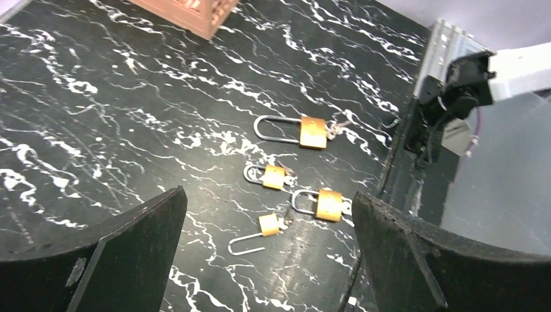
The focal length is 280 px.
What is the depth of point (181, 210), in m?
0.143
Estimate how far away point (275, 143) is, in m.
0.488
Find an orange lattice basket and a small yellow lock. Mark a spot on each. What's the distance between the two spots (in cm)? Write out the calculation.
Orange lattice basket: pixel (199, 15), depth ≈ 49.1 cm
Small yellow lock: pixel (312, 140), depth ≈ 48.8 cm
Offset across the image ≈ 29.5 cm
Depth offset = 49.1 − 48.8 = 0.3 cm
Total distance = √(offset across the image² + depth offset²) = √(29.5² + 0.3²) = 29.5 cm
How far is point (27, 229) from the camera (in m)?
0.373
